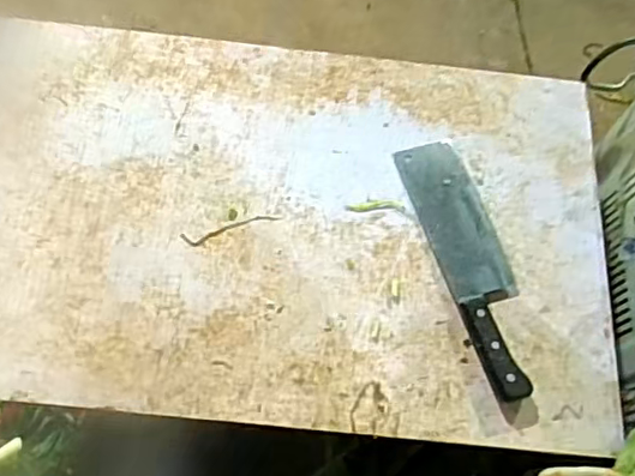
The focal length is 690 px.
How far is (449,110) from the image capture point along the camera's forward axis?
2.465 feet

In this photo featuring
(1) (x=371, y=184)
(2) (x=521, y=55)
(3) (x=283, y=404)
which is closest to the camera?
(3) (x=283, y=404)

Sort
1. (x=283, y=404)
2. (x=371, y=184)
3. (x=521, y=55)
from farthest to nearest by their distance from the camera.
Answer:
(x=521, y=55)
(x=371, y=184)
(x=283, y=404)

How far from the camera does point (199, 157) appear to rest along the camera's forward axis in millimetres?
697

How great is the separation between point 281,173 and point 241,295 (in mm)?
135

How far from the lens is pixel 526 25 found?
3.893 ft

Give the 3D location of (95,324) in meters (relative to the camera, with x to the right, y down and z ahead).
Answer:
(-0.204, 0.079, 0.624)

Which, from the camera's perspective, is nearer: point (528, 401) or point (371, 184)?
point (528, 401)

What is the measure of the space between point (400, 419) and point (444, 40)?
755mm

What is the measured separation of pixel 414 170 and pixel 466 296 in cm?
14.3

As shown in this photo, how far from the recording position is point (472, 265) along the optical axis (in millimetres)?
679

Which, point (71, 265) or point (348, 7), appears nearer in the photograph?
point (71, 265)

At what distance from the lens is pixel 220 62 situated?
0.743 m

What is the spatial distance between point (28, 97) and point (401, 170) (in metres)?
0.394

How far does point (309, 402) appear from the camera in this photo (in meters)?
0.618

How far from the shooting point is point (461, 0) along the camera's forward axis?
1209 millimetres

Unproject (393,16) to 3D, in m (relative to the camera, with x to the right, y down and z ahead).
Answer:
(0.128, -0.379, 1.196)

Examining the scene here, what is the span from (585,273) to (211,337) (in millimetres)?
363

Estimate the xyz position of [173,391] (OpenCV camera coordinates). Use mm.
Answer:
(-128, 137, 608)

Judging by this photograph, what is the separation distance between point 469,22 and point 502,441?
793 millimetres

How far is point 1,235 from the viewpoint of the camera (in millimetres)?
649

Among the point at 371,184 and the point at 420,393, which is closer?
the point at 420,393

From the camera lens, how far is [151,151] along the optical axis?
0.695 m
